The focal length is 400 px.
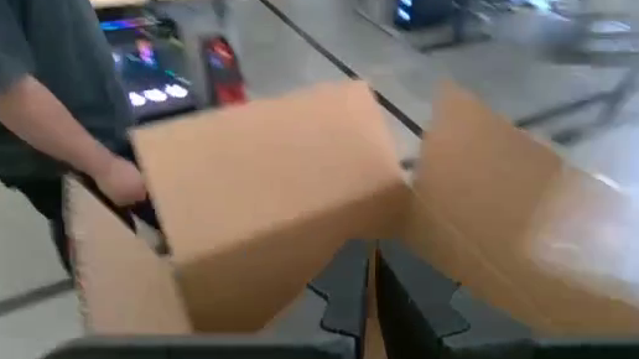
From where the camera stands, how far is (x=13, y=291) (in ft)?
5.06

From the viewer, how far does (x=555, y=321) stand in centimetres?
31.2

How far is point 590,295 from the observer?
281mm

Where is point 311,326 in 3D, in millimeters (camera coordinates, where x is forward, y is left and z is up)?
(60, 1, -22)

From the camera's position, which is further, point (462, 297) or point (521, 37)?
point (521, 37)

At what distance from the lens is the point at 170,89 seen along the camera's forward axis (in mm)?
2220

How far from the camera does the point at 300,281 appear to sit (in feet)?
1.49

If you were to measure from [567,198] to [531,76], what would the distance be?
9.606 ft

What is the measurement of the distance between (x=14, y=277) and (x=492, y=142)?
1.87 meters

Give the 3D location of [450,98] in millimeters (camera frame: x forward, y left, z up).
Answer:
(367, -121, 75)

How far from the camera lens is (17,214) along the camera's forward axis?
1.83 m

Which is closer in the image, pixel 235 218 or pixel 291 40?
pixel 235 218

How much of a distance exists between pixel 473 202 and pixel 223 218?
229mm

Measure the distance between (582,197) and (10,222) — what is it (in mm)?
2180

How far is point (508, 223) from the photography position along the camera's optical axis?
33.2cm

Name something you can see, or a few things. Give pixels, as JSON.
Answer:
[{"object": "person", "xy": [22, 73]}]

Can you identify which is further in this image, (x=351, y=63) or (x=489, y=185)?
(x=351, y=63)

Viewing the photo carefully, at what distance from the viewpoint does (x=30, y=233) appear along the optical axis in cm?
175.5
